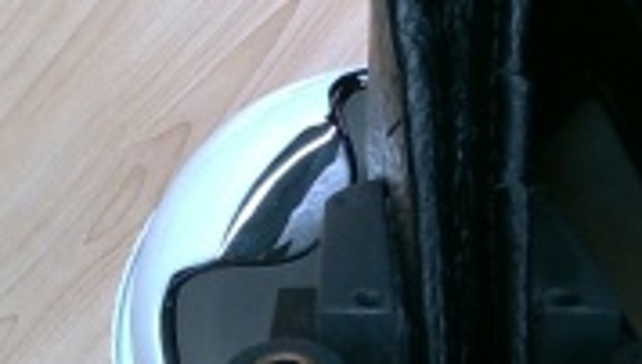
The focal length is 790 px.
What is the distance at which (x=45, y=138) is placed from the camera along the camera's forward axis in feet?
1.048

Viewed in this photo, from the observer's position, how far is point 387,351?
7.8 cm

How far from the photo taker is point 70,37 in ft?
1.096

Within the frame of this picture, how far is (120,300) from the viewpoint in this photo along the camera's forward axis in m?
0.292

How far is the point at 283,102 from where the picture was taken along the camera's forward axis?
197 millimetres

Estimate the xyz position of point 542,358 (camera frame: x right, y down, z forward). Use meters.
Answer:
(0.022, 0.018, 0.076)

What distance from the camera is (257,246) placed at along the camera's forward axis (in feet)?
0.583

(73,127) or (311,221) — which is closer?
(311,221)

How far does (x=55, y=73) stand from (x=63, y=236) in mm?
70

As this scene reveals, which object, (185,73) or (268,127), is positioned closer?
(268,127)

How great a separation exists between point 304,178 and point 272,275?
23mm

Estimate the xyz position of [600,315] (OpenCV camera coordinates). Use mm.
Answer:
(28, 13, 76)

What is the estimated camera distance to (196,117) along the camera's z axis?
31.8cm

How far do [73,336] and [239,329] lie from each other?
13.9cm

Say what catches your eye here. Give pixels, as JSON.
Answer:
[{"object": "folded wallet", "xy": [474, 41]}]

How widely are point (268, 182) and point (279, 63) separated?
15.1 cm

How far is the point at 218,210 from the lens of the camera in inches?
7.12
